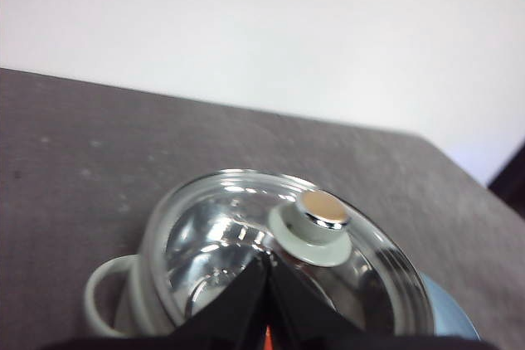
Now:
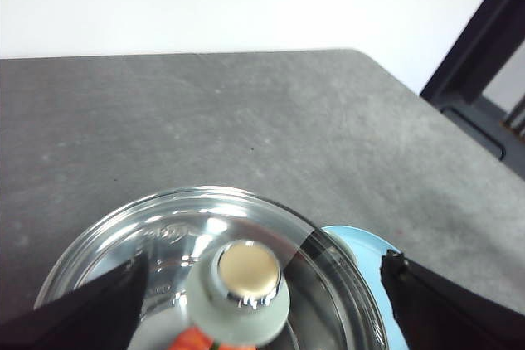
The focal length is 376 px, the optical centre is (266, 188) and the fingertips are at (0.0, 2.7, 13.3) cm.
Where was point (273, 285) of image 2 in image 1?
[339, 222]
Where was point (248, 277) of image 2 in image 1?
[322, 211]
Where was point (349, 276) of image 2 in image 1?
[399, 263]
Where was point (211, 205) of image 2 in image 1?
[284, 192]
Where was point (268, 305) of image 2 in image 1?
[334, 232]
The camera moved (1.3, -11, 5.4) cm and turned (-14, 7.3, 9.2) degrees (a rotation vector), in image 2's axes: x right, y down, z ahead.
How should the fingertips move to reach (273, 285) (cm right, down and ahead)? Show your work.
In image 1: (339, 222)
Lens distortion: small
Corrected for the turn = (339, 222) rotated by (14, -7.3, -9.2) degrees = (288, 122)
Parallax in y = 122 - 285 = -163 px
Pixels from centre = 122 - 188 = -66 px
Depth = (focal length * move down - pixels from centre * move ahead) / parallax = (376 * (-11) - (-66) * 5.4) / (-163) = (-4136 - (-356.4)) / (-163) = -3779.6 / (-163) = 23.2 cm
Right of the camera = (x - centre x) * depth / focal length = (273 - 266) * 23.2 / 376 = 0.4 cm
Down from the camera = (y - centre y) * depth / focal length = (285 - 188) * 23.2 / 376 = 6.0 cm
From the fingertips = (right, down, depth) - fingertips = (0.4, 6.0, 23.2) - (0.0, 2.7, 13.3) = (0.4, 3.3, 9.9) cm
Would closing now pinch that exact spot? no
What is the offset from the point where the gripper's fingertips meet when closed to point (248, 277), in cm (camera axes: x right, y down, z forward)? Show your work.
In image 1: (322, 211)
Lens distortion: small
Corrected for the turn = (322, 211) rotated by (14, -7.3, -9.2) degrees = (270, 113)
Parallax in y = 113 - 277 = -164 px
Pixels from centre = 113 - 188 = -75 px
Depth = (focal length * move down - pixels from centre * move ahead) / parallax = (376 * (-11) - (-75) * 5.4) / (-164) = (-4136 - (-405)) / (-164) = -3731 / (-164) = 22.8 cm
Right of the camera = (x - centre x) * depth / focal length = (248 - 266) * 22.8 / 376 = -1.1 cm
Down from the camera = (y - centre y) * depth / focal length = (277 - 188) * 22.8 / 376 = 5.4 cm
From the fingertips = (right, down, depth) - fingertips = (-1.1, 5.4, 22.8) - (0.0, 2.7, 13.3) = (-1.1, 2.7, 9.5) cm
Would closing now pinch that exact spot? no
